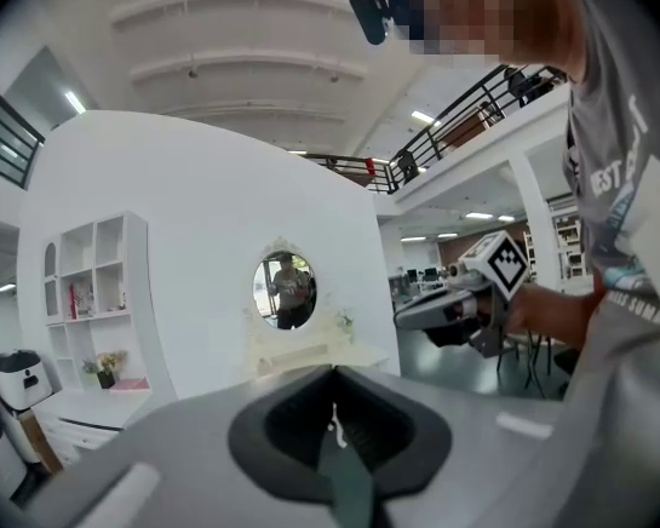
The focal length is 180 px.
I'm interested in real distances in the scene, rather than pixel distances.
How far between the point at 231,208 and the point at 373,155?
680.6 cm

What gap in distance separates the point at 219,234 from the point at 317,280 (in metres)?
0.806

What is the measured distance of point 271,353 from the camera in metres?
1.134

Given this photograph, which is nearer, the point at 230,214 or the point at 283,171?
the point at 230,214

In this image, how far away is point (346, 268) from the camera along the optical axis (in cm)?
150.5

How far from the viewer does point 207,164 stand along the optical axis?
1235 mm

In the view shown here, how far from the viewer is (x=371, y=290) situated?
1571 mm

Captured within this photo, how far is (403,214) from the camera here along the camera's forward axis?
4.337 meters

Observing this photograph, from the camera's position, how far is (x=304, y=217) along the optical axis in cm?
144.1

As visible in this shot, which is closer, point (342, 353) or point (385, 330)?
point (342, 353)

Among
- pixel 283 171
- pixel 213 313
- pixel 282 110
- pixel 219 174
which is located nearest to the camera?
pixel 213 313

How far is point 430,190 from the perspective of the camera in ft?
10.912

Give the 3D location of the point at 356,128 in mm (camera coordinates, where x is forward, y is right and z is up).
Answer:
(5190, 865, 4398)

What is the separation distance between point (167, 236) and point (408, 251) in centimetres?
717.1

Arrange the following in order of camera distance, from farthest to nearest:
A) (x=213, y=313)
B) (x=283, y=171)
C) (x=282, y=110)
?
(x=282, y=110), (x=283, y=171), (x=213, y=313)

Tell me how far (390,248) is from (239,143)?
16.115 feet

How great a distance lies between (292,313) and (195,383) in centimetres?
92.5

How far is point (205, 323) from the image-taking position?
1.091 meters

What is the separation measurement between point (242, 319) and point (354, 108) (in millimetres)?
6515

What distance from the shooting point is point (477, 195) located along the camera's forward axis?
3.530 m

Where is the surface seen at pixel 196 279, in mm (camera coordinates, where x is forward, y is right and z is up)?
(1114, -938, -98)

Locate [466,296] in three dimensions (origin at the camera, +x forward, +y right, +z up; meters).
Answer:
(0.196, 0.172, -0.039)

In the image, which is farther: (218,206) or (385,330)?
(385,330)
